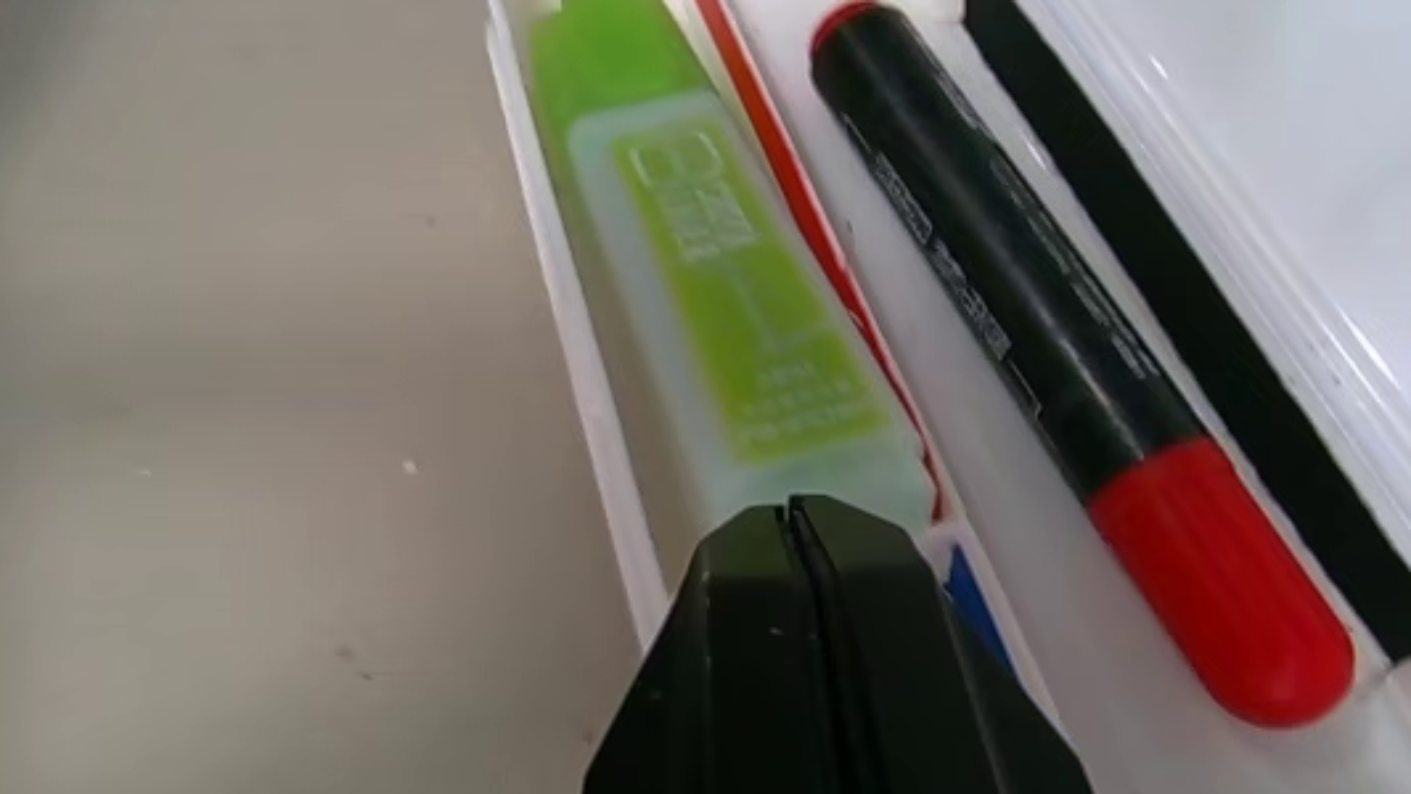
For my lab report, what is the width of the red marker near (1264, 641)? Edge to edge, the red marker near (1264, 641) spans 18 mm.
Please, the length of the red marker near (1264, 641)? Tip to tip, the red marker near (1264, 641) measures about 127 mm.
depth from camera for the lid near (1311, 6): The distance from the camera to the lid near (1311, 6) comes out to 141 mm.
